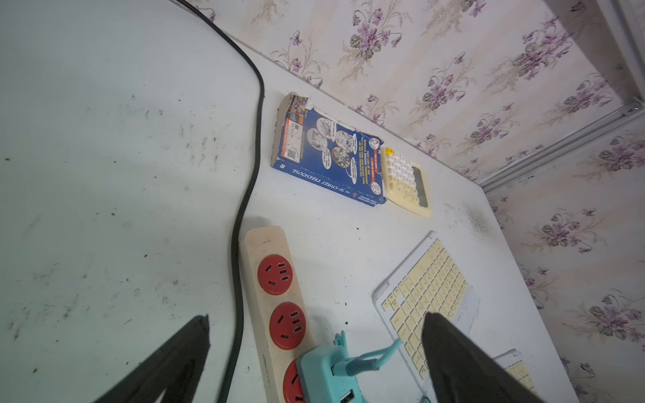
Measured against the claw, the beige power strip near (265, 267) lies left.
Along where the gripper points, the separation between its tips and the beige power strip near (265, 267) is 11cm.
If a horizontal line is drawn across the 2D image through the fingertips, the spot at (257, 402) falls below it.
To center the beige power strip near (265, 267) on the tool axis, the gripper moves 5cm to the left and 7cm down.
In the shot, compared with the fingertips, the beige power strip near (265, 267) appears higher.
